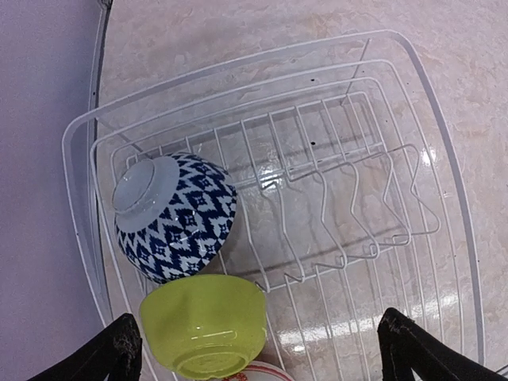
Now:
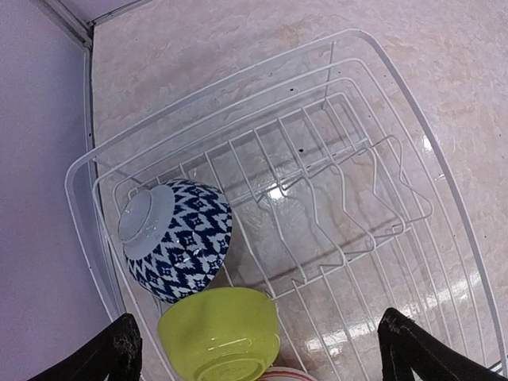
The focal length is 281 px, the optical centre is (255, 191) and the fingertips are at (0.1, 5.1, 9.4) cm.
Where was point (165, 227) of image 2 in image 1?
[165, 202]
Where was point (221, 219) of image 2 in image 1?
[225, 202]
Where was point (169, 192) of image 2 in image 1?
[174, 165]
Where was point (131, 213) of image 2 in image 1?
[129, 181]
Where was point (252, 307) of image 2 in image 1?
[243, 298]
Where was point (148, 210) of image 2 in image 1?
[149, 182]
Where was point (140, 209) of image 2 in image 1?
[140, 179]
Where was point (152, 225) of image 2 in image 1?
[152, 199]
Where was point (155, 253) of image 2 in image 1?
[151, 229]
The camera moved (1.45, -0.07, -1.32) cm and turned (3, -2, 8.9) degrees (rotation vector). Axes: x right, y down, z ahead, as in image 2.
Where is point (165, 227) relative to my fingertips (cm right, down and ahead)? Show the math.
Same point in image 1: (165, 202)
Lens distortion: too large to triangulate
Depth ~ 20.0 cm
Right of the camera ~ -6.7 cm
Down from the camera ~ 2.7 cm
From the fingertips = (right, down, depth) - fingertips = (-6.7, 2.7, 20.0) - (0.1, 5.1, 9.4) = (-6.8, -2.4, 10.6) cm
Between the fingers? no
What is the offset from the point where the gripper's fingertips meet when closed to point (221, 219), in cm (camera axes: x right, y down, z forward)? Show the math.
Same point in image 1: (225, 202)
Lens distortion: small
Corrected for the turn = (225, 202) rotated by (-3, 2, -8.9) degrees = (238, 220)
Shift in x = 238 - 221 = 17 px
Pixels from centre = 238 - 255 = -17 px
Depth = (focal length * move right - pixels from centre * move ahead) / shift = (281 * 1.45 - (-17) * (-1.32)) / 17 = (407.45 - 22.44) / 17 = 385.01 / 17 = 22.6 cm
Right of the camera = (x - centre x) * depth / focal length = (221 - 255) * 22.6 / 281 = -2.7 cm
Down from the camera = (y - centre y) * depth / focal length = (219 - 191) * 22.6 / 281 = 2.3 cm
From the fingertips = (right, down, depth) - fingertips = (-2.7, 2.3, 22.6) - (0.1, 5.1, 9.4) = (-2.8, -2.8, 13.2) cm
Between the fingers? no
